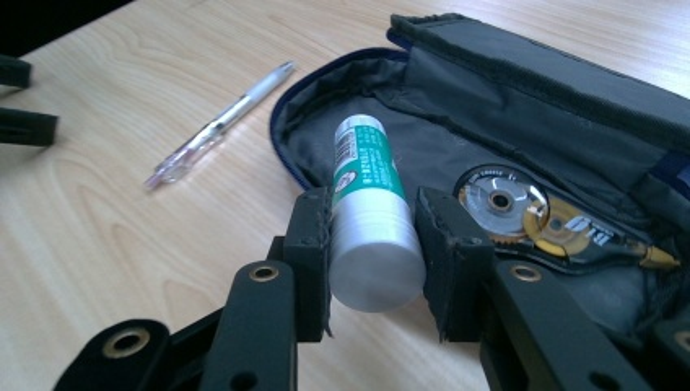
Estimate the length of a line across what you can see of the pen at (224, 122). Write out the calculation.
True size ≈ 14.2 cm
Edges: (149, 188), (292, 64)
Apparent size = √((292 - 149)² + (188 - 64)²) = 189 px
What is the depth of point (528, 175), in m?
0.190
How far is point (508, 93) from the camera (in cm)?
20.3
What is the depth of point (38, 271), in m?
0.207
